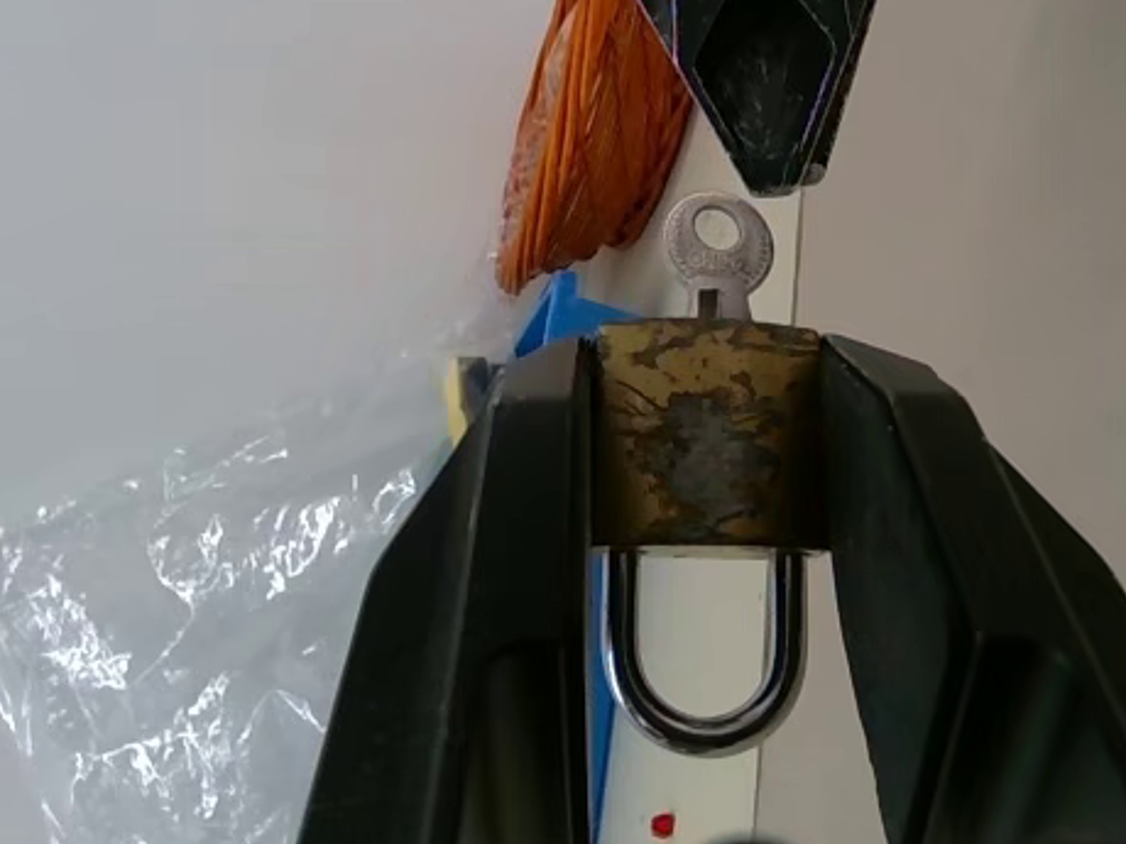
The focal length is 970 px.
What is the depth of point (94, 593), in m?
0.513
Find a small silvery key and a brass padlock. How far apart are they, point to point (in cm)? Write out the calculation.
Small silvery key: pixel (713, 253), depth ≈ 10.2 cm
Brass padlock: pixel (703, 439), depth ≈ 9.2 cm
Offset across the image ≈ 1.8 cm
Depth offset = 10.2 − 9.2 = 1.0 cm
Distance = √(offset across the image² + depth offset²) = √(1.8² + 1.0²) = 2.1 cm
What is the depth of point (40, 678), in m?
0.499
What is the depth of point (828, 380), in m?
0.093
